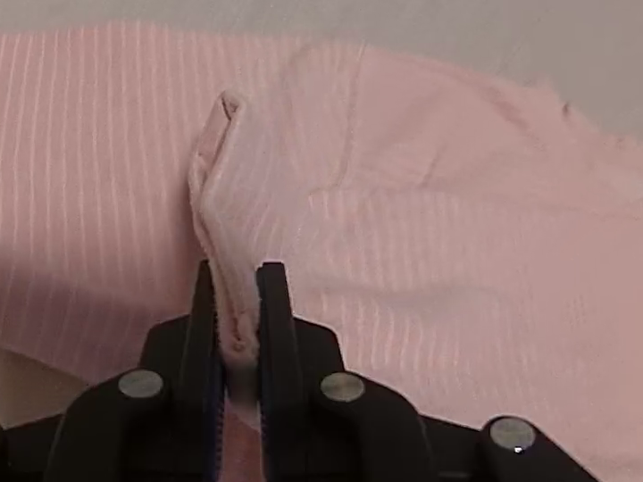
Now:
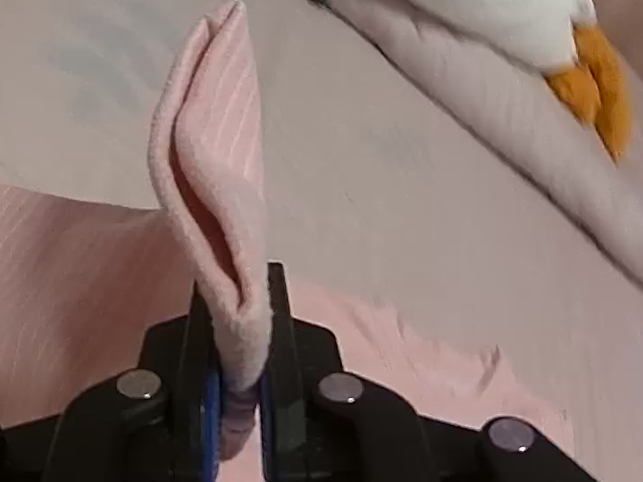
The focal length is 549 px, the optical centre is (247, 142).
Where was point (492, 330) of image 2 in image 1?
out of view
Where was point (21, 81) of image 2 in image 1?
out of view
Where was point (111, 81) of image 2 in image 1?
out of view
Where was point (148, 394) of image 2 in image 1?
on the gripper
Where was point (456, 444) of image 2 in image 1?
on the gripper
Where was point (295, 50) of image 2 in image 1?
out of view
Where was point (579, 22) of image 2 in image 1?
out of view
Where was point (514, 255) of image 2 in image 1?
out of view
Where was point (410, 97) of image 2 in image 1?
out of view
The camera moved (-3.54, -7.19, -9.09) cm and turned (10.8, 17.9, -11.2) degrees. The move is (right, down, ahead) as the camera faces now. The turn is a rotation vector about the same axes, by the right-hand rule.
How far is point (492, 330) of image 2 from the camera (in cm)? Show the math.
Match in image 1: out of view, so can't triangulate
Estimated depth ≈ 41.7 cm
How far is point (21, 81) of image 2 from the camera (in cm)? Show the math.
Match in image 1: out of view, so can't triangulate
Estimated depth ≈ 31.8 cm
